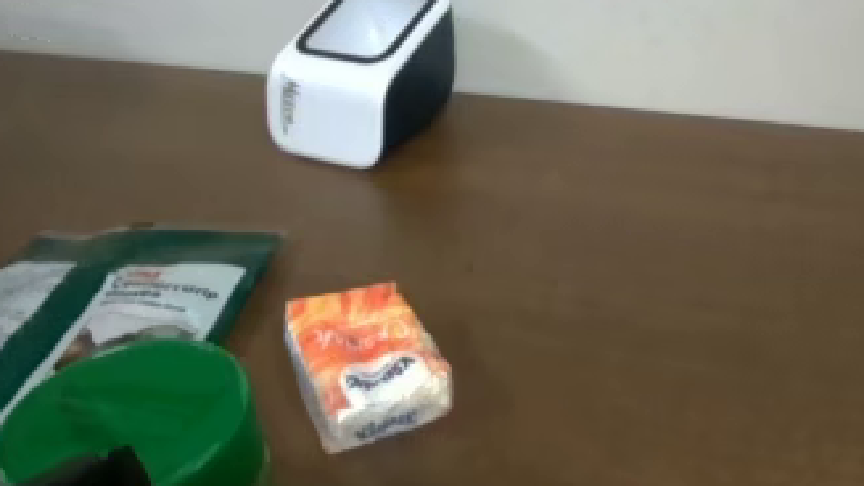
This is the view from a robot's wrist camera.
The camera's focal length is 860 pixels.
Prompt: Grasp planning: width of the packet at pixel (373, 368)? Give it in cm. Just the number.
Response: 5.3

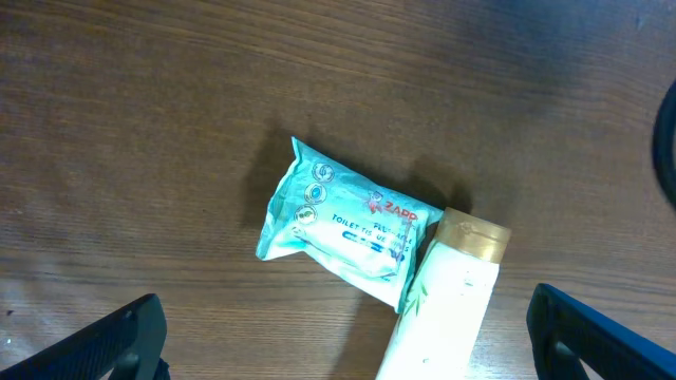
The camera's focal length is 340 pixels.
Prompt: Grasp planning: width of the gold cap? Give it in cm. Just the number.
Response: 2.4

